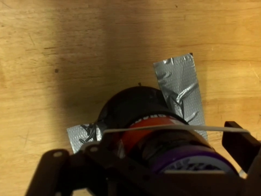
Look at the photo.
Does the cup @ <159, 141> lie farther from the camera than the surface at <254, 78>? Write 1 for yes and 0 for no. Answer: 0
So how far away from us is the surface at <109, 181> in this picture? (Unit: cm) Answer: 9.6 cm.
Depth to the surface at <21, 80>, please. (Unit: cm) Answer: 21.1 cm.
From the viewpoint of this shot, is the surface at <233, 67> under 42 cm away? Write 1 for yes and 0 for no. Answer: 1
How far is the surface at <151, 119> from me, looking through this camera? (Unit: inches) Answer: 6.4 in.
